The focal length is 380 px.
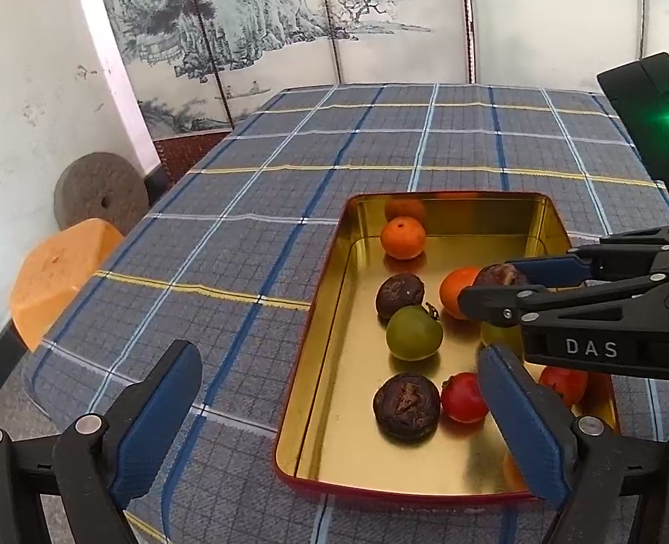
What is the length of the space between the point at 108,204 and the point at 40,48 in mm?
763

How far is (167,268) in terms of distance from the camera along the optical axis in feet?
1.235

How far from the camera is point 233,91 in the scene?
133.7 cm

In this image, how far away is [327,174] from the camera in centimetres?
45.4

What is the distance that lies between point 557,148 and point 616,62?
66.0 cm

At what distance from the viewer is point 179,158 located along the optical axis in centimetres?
167.6

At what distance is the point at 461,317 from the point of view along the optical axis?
0.839 ft

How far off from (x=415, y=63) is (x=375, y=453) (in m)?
1.069

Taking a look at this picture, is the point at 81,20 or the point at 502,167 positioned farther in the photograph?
the point at 81,20

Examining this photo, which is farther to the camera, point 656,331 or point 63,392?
point 63,392

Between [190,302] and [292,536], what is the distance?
222mm

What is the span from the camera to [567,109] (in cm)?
50.4

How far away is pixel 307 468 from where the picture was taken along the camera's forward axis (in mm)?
211

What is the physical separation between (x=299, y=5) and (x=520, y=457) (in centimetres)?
133.7

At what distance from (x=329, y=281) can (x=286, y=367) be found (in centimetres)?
7.0

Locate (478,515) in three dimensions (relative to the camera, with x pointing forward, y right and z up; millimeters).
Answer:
(171, 79, -138)

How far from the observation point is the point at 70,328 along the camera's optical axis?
33.1 cm

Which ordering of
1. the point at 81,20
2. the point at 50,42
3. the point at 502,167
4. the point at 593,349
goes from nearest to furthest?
the point at 593,349
the point at 502,167
the point at 50,42
the point at 81,20

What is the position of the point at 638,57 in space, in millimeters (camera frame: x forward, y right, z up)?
(655, 820, 548)

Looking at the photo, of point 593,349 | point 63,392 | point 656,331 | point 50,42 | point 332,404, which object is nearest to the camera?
point 656,331

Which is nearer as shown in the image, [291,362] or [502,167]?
[291,362]

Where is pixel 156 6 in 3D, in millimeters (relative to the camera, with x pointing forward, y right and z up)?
(1112, -712, 1020)

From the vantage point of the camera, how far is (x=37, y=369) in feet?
0.965
